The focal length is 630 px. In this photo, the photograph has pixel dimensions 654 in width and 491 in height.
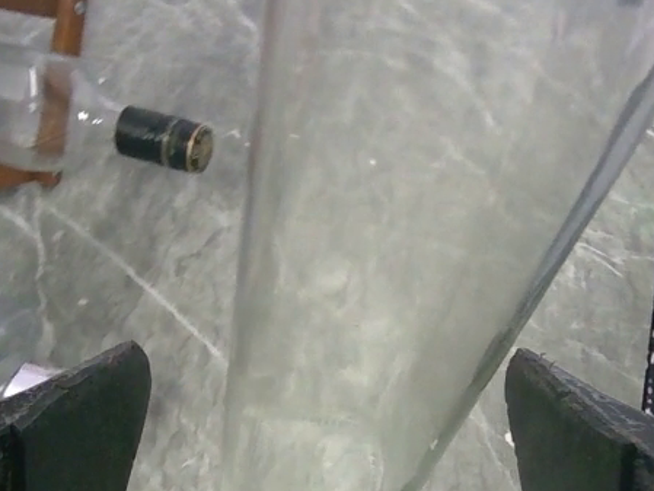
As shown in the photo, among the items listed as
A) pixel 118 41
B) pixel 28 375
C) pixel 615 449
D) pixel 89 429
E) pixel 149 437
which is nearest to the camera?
pixel 615 449

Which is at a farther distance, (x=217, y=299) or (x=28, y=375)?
(x=217, y=299)

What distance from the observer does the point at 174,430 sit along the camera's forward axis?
353mm

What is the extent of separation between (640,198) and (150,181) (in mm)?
356

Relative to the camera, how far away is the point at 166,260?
1.353 ft

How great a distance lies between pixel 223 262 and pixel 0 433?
12.74 inches

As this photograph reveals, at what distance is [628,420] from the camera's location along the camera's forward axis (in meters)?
0.10

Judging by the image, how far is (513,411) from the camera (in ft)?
0.46

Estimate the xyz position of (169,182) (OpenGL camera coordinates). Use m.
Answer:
(-0.109, 0.043, -0.446)

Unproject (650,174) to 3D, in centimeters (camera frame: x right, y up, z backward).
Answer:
(24.7, 5.4, -47.4)

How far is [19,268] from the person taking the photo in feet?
1.33

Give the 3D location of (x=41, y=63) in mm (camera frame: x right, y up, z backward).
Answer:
(-157, 100, -358)

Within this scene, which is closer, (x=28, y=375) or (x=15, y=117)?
(x=28, y=375)

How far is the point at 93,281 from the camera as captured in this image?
1.319ft

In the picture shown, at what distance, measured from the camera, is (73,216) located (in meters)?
0.43

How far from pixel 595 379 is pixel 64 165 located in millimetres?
372

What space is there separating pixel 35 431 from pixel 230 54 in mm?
461

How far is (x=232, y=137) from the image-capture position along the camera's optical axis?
471 mm

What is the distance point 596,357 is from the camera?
1.275 feet

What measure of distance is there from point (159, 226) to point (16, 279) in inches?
3.68

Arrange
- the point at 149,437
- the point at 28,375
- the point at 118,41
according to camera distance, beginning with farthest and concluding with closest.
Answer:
the point at 118,41 → the point at 149,437 → the point at 28,375

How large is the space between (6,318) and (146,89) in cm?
24.6

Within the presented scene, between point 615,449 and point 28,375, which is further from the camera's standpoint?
point 28,375
